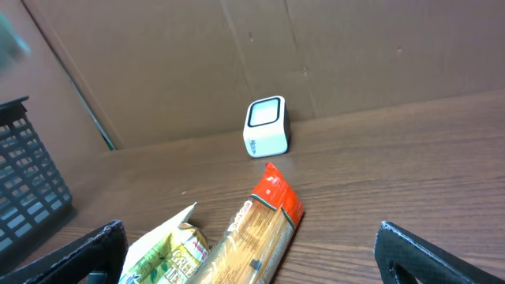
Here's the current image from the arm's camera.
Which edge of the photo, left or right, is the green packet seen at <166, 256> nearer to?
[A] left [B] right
[A] left

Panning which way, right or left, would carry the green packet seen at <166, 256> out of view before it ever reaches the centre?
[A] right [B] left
[A] right

